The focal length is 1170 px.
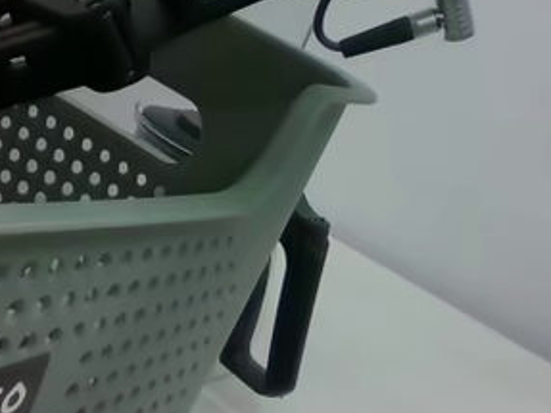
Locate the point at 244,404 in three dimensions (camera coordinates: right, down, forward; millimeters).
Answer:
(-16, 101, 598)

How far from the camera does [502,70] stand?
3.034ft

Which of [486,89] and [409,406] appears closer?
[409,406]

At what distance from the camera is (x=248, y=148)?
1.420 feet

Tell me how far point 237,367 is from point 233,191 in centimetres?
25.7

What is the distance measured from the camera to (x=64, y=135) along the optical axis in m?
0.47

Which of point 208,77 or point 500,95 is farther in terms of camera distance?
point 500,95

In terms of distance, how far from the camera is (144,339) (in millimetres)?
340

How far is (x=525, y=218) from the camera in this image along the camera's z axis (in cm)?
93.3

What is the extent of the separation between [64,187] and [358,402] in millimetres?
263

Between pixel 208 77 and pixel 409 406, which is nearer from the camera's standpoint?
pixel 208 77

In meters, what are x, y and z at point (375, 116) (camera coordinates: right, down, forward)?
(0.082, -0.075, 0.968)

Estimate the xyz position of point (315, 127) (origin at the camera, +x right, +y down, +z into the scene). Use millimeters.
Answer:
(12, -24, 354)

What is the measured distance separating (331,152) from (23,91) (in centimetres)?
62.7

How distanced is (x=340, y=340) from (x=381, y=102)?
10.93 inches

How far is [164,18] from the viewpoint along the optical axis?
37.6 centimetres

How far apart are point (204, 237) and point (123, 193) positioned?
13.7 centimetres

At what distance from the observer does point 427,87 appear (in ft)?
3.11

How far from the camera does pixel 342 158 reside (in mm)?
984

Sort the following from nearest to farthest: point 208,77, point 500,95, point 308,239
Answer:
point 208,77 < point 308,239 < point 500,95

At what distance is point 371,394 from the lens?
68.6 cm

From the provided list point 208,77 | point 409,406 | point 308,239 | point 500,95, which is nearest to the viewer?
point 208,77
